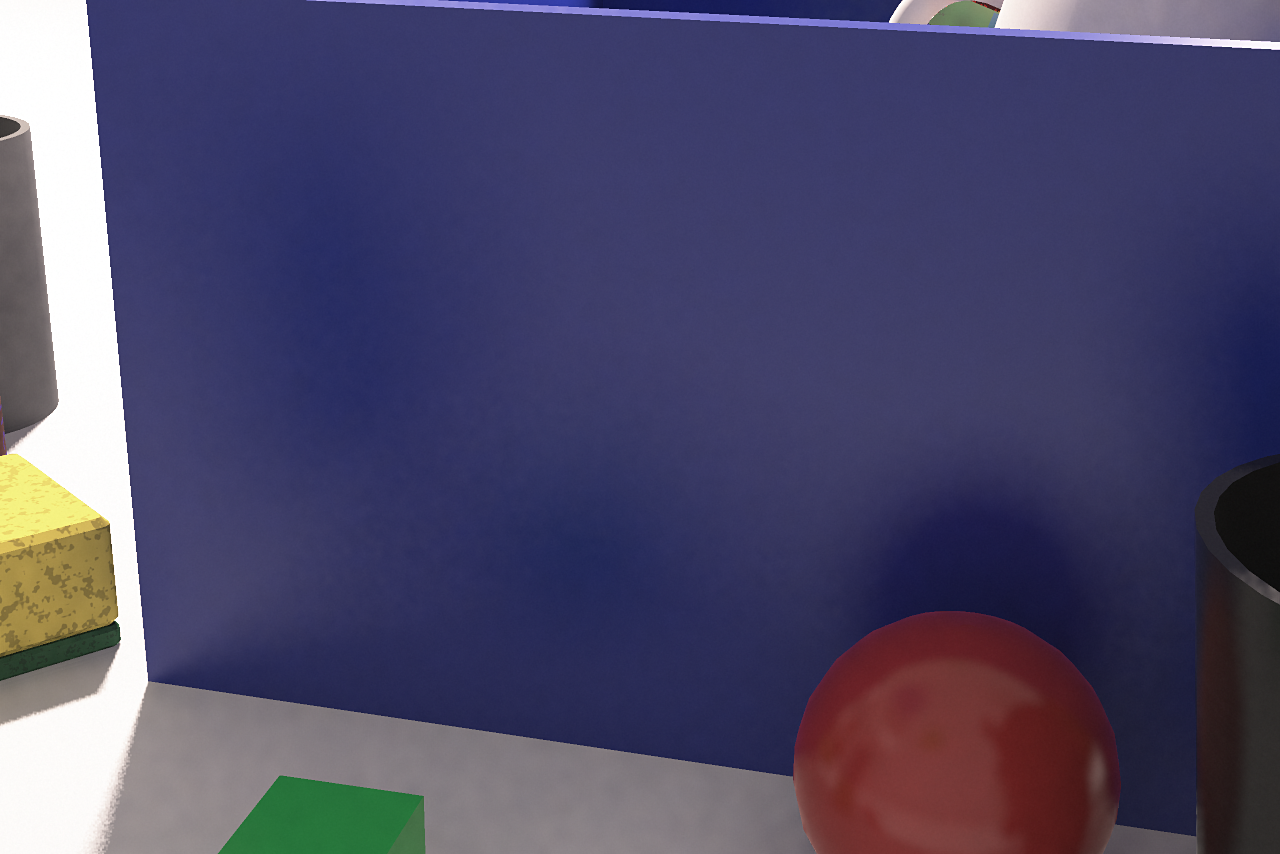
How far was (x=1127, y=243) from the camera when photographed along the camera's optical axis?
34.4 centimetres

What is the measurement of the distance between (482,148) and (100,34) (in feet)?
0.295

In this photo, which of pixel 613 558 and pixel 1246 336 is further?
pixel 613 558

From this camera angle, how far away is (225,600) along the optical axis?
0.425 m

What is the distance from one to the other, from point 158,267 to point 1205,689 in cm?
24.6

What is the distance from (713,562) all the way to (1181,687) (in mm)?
104

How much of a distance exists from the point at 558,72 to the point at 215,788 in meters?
0.177

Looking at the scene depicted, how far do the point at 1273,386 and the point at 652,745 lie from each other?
16.1 cm

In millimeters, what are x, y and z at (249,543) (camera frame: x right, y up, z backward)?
(-93, -28, -418)

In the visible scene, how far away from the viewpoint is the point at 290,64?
37.4 centimetres

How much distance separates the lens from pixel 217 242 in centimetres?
39.3

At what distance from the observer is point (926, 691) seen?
1.059 feet

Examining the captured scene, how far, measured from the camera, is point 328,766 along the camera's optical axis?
0.404 metres

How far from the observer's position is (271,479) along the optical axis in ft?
1.347

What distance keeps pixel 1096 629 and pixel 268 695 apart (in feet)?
0.655

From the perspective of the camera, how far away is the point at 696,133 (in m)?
0.358

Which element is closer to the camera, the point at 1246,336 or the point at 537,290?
the point at 1246,336

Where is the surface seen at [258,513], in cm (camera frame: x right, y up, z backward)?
(-9.1, -2.1, -41.5)

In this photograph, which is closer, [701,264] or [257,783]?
[701,264]

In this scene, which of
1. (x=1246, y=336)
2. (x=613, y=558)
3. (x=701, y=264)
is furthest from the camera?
(x=613, y=558)

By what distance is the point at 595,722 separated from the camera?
411mm

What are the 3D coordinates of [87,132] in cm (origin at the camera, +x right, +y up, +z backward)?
(-34.6, 18.4, -109.4)

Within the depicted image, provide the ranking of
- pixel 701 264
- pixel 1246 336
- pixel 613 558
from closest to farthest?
pixel 1246 336 → pixel 701 264 → pixel 613 558
